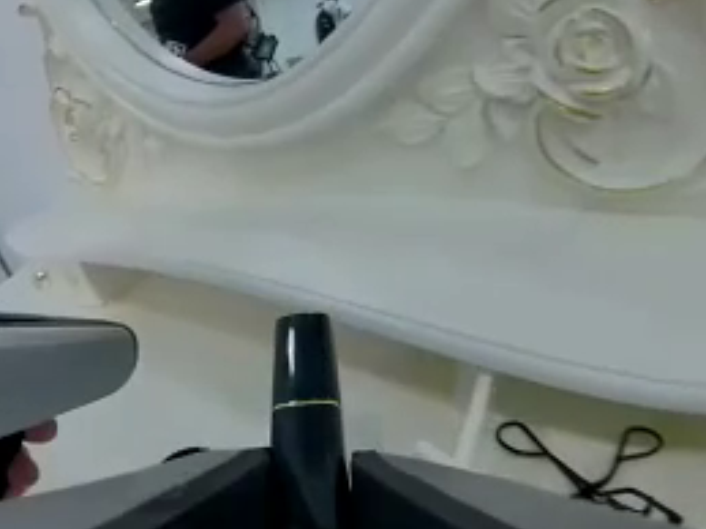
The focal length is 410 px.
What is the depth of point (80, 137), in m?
0.44
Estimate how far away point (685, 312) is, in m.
0.14
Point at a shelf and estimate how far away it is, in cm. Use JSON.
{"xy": [538, 282], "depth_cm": 18.3}
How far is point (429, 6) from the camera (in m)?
0.20
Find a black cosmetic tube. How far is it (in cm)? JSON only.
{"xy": [306, 418], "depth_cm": 11.5}
